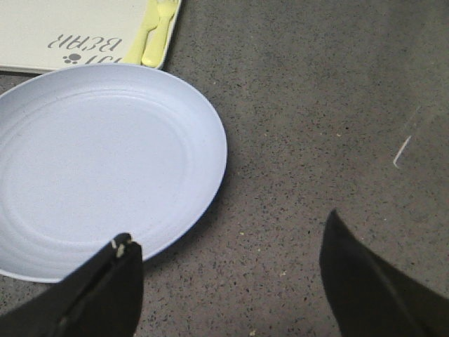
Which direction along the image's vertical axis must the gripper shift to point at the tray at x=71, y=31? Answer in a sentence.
The gripper should go up.
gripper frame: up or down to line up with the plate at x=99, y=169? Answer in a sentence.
For pointing at the plate at x=99, y=169, the required vertical shift in the gripper frame is down.
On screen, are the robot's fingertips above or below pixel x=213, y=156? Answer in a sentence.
The robot's fingertips appear below pixel x=213, y=156 in the image.
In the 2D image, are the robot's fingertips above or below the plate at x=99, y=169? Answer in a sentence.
The robot's fingertips appear below the plate at x=99, y=169 in the 2D image.
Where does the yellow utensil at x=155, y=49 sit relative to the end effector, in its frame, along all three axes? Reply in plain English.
Roughly 8.4 centimetres to the left, 5.0 centimetres up and 32.9 centimetres forward.
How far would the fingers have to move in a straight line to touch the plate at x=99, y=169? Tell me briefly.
About 22.3 centimetres from the plate at x=99, y=169.
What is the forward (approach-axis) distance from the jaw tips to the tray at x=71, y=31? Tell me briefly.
36.3 centimetres ahead.
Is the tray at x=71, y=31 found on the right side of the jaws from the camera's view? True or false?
false
